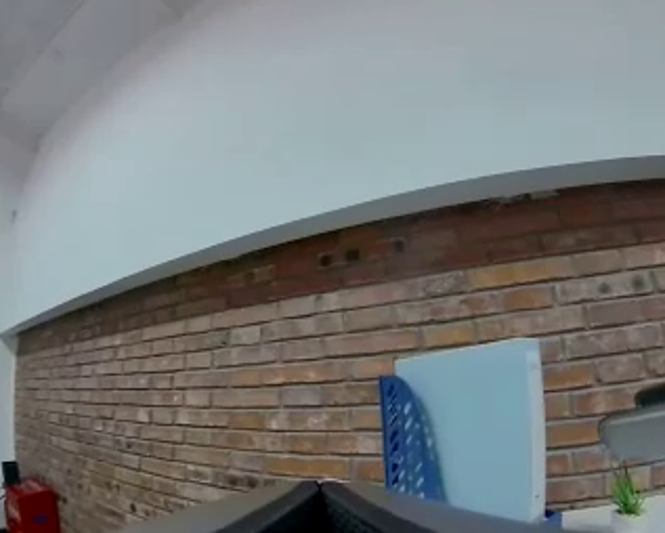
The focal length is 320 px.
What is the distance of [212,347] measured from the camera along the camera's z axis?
89.6 centimetres

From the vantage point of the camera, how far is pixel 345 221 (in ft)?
2.518

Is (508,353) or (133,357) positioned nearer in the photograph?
(508,353)

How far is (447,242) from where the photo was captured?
2.424ft

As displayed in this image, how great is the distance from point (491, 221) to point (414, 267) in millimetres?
215

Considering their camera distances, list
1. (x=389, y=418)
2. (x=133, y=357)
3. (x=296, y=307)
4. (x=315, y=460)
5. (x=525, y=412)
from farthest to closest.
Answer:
(x=133, y=357)
(x=296, y=307)
(x=315, y=460)
(x=389, y=418)
(x=525, y=412)

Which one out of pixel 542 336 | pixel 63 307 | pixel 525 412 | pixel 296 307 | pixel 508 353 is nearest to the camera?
pixel 525 412

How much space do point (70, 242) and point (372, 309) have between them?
55.46 inches

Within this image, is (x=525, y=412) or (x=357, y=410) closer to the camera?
(x=525, y=412)

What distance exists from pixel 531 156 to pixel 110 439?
1.607m

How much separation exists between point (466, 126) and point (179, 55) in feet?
4.644

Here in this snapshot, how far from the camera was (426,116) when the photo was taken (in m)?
0.707

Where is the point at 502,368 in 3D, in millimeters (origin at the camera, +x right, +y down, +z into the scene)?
(193, 109, 320)

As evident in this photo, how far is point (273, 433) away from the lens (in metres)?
0.736

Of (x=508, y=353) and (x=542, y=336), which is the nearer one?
(x=508, y=353)

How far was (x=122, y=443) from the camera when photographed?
93.2 cm

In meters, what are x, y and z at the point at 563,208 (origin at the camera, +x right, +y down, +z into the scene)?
(0.534, -0.152, 0.661)

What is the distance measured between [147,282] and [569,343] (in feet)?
4.073

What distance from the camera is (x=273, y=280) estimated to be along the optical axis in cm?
88.7

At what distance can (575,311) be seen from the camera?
58.3 centimetres

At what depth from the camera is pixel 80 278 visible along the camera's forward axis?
1.094 metres

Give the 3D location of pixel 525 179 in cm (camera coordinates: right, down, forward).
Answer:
(39.9, -19.3, 61.4)

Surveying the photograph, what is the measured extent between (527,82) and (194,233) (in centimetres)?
93.0
